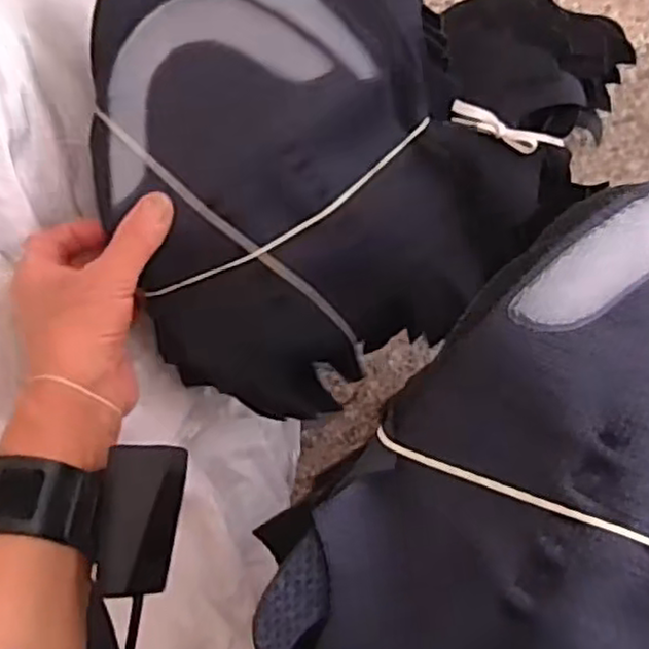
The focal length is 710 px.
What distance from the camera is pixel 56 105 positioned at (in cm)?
48.7

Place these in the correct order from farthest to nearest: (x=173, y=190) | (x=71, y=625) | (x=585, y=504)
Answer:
(x=173, y=190)
(x=71, y=625)
(x=585, y=504)

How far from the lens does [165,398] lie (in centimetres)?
49.9

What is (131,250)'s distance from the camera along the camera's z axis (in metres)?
0.412

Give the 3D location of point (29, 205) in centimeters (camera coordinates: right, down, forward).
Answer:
(-17.2, -7.0, 46.4)

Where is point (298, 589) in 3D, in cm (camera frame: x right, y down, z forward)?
(-0.7, 9.6, 25.7)

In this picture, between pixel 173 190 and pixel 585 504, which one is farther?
pixel 173 190

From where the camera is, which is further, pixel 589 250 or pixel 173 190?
pixel 173 190

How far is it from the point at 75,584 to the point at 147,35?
0.973 ft

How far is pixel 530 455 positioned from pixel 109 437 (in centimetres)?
23.6

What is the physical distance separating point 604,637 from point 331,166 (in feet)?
0.925

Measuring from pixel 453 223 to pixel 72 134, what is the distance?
0.254 metres

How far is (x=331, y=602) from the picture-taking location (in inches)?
10.09

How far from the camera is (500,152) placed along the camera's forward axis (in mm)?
533

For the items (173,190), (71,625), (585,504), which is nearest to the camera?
(585,504)

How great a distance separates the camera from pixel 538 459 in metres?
0.235

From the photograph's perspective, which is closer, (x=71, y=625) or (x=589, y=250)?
(x=589, y=250)

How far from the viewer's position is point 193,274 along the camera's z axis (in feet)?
1.460

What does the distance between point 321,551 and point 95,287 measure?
21.3 centimetres

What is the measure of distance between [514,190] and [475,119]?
61mm

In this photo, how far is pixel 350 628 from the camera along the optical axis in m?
0.252

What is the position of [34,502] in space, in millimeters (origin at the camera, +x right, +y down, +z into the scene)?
(-129, 83, 349)

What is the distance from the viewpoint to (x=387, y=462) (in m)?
0.261
